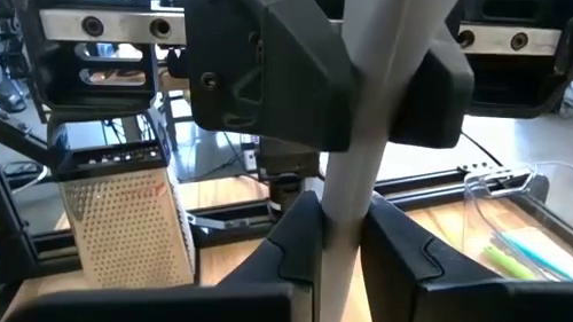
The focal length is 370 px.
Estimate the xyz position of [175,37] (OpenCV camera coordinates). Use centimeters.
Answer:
(-3.4, -3.9, 11.8)

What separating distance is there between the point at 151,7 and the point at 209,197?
0.538 m

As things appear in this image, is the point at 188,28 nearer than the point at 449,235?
Yes

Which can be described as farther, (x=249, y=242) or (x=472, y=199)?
(x=472, y=199)

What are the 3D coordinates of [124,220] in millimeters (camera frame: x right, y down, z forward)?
(-177, 65, 424)

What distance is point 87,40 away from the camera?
119 mm

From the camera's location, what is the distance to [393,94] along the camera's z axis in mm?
72

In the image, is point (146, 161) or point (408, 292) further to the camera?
point (146, 161)

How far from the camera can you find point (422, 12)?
62 millimetres

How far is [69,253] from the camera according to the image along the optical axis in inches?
20.87

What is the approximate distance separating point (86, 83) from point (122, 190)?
29.7cm

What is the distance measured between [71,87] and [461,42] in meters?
0.139

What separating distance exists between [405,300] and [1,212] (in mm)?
533

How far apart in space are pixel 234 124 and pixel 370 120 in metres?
0.049

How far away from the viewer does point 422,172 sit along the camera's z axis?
652 mm

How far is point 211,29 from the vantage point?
10.2cm

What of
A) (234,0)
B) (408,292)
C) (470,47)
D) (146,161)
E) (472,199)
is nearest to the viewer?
(408,292)

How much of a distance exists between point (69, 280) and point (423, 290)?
554 mm

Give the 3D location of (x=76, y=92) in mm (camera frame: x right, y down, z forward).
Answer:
(-74, -25, 136)

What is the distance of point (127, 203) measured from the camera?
416 mm

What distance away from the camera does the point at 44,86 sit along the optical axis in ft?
0.409

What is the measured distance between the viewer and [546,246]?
493mm

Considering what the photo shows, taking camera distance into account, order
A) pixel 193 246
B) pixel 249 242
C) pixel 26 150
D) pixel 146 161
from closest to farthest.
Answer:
pixel 146 161 → pixel 26 150 → pixel 193 246 → pixel 249 242
